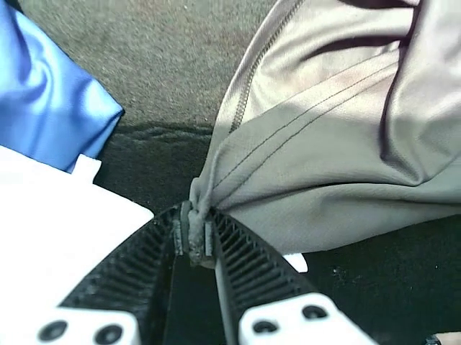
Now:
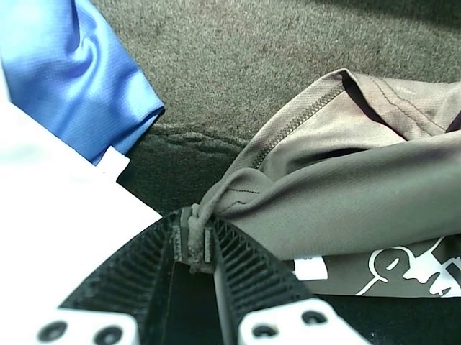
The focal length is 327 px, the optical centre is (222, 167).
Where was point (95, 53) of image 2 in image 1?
[48, 74]
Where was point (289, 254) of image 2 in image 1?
hidden
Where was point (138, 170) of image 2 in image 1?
[111, 167]
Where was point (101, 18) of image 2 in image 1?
[47, 39]
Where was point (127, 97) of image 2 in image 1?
[87, 108]
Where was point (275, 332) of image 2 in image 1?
on the gripper
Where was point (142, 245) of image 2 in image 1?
on the gripper
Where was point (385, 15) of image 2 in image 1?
out of view
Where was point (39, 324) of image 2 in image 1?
on the gripper
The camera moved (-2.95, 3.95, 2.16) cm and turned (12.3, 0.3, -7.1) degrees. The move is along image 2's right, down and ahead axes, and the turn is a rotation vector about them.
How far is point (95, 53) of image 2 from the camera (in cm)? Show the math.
Match in image 1: (48, 74)
Lens distortion: small
With the camera's turn undone = (48, 74) rotated by (-12.3, -0.3, 7.1) degrees = (61, 126)
Disparity in y = 126 - 53 = 73 px
Pixels from centre = 126 - 167 = -41 px
Depth = (focal length * move down - pixels from centre * move ahead) / disparity = (327 * 3.95 - (-41) * 2.16) / 73 = (1291.65 - (-88.56)) / 73 = 1380.21 / 73 = 18.9 cm
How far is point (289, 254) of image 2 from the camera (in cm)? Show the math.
Match in image 1: hidden, so can't triangulate
Depth by eye ~ 16.4 cm
